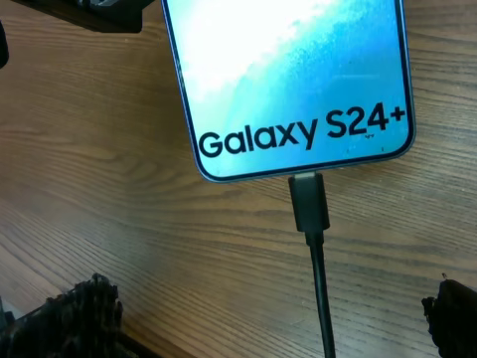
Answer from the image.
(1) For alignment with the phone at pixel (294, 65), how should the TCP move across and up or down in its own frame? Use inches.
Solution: right by 0.2, up by 2.4
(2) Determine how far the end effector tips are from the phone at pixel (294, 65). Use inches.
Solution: 2.8
